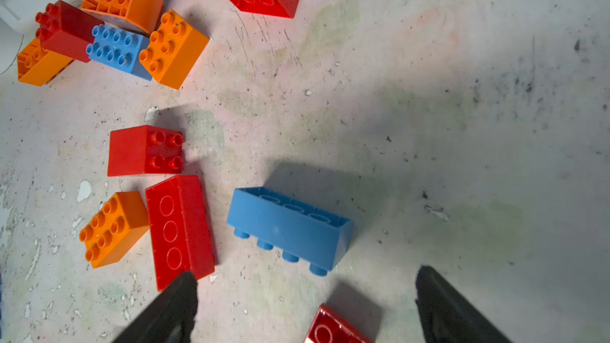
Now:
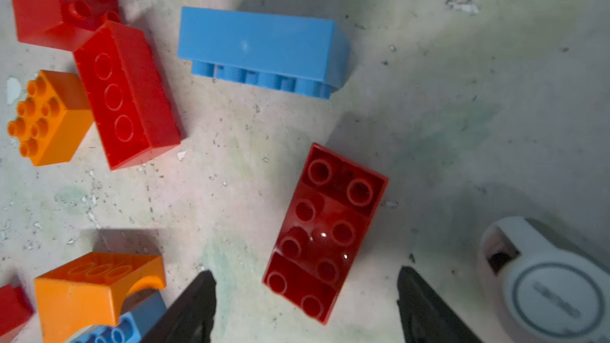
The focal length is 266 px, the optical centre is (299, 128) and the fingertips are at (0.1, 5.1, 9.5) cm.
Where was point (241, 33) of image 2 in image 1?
[274, 220]
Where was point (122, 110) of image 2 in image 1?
[175, 243]
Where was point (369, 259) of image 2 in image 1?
out of view
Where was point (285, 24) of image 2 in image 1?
[306, 222]
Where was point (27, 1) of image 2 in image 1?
[121, 150]
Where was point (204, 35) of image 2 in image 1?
[247, 214]
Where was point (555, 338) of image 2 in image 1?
out of view
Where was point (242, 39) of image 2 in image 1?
[274, 224]
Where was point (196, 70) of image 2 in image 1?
[236, 234]
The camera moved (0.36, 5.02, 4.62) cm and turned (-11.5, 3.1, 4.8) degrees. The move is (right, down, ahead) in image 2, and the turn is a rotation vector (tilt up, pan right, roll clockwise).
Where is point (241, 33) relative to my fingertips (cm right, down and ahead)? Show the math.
In image 1: (274, 220)
Lens distortion: small, but non-square pixels can throw off triangulation
Estimated depth ≈ 9.9 cm
Right of the camera ≈ -2.2 cm
Down from the camera ≈ -3.3 cm
Offset = (right, down, depth) − fingertips = (-2.2, -3.3, 9.9) − (0.1, 5.1, 9.5) = (-2.3, -8.4, 0.4) cm
If I closed now, would that point be between the fingertips? no
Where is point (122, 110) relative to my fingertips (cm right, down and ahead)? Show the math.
In image 1: (175, 243)
Lens distortion: small, but non-square pixels can throw off triangulation
Estimated depth ≈ 13.5 cm
Right of the camera = (x − centre x) × depth ÷ focal length = (122 − 299) × 13.5 ÷ 266 = -9.0 cm
Down from the camera = (y − centre y) × depth ÷ focal length = (110 − 128) × 13.5 ÷ 266 = -0.9 cm
Offset = (right, down, depth) − fingertips = (-9.0, -0.9, 13.5) − (0.1, 5.1, 9.5) = (-9.1, -6.0, 4.0) cm
If I closed now, would that point be between the fingertips? no
